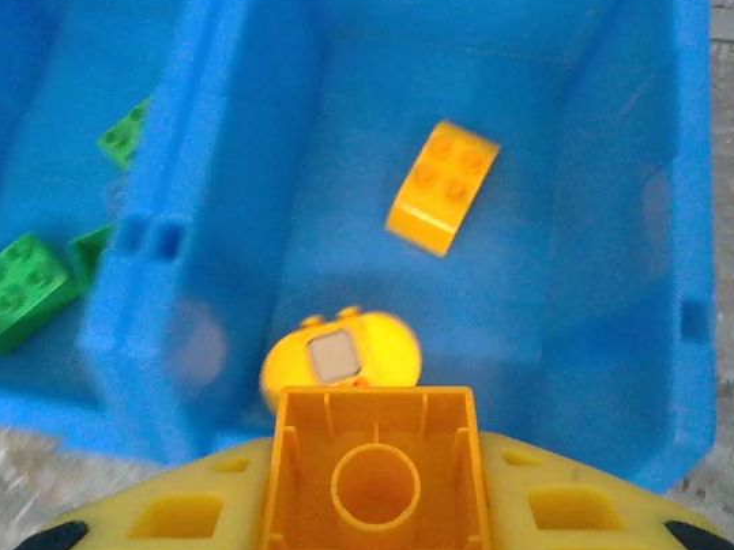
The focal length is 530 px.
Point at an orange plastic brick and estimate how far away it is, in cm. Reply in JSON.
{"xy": [375, 507], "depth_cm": 8.9}
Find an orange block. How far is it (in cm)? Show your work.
Location: (451, 168)
Edges: (413, 241), (469, 132)
Apparent span = sqrt((469 - 413)**2 + (241 - 132)**2) = 123 px
Actual span ~ 5.8 cm
Distance from the camera = focal length * actual span / apparent span = 530 * 5.8 / 123 = 25.0 cm
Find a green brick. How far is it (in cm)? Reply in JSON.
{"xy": [87, 248], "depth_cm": 23.9}
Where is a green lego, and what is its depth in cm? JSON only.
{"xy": [23, 286], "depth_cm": 23.6}
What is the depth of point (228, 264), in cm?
18.2
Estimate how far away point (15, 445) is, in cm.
23.8
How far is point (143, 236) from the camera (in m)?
0.146
